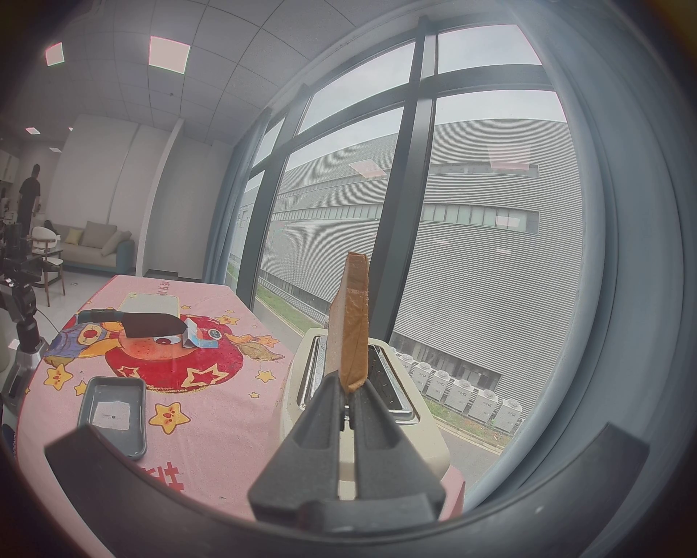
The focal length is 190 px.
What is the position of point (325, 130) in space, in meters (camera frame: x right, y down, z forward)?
(-0.161, -1.071, 1.147)

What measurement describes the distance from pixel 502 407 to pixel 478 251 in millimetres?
471

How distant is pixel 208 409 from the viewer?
0.210 metres

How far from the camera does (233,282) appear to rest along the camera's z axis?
2.054 metres

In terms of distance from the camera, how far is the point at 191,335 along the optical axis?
0.362 metres

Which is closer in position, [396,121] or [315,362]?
[315,362]

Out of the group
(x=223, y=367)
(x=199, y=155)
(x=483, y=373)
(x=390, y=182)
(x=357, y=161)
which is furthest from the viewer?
(x=199, y=155)

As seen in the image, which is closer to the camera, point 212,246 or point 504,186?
point 504,186

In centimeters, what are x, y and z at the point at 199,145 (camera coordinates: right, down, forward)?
(-282.8, -253.4, 253.1)

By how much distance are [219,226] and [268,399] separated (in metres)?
2.416

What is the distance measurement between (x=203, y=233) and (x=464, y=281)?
4.094 m

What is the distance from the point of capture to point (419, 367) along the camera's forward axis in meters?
0.576

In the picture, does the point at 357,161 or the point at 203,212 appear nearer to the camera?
the point at 357,161

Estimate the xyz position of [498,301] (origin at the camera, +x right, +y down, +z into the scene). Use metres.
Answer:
(0.426, 0.065, 0.443)

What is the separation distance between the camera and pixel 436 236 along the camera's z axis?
59.4 centimetres

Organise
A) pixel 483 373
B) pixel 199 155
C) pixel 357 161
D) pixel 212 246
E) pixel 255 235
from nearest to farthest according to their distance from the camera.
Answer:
pixel 483 373 → pixel 357 161 → pixel 255 235 → pixel 212 246 → pixel 199 155

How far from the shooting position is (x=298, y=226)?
3.970 feet

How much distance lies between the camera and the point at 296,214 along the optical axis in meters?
1.256

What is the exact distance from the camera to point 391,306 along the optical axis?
2.199 ft

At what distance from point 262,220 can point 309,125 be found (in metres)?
1.015

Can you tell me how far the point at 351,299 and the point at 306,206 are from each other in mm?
1208

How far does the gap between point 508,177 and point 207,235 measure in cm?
419.5

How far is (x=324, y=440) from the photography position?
0.158ft
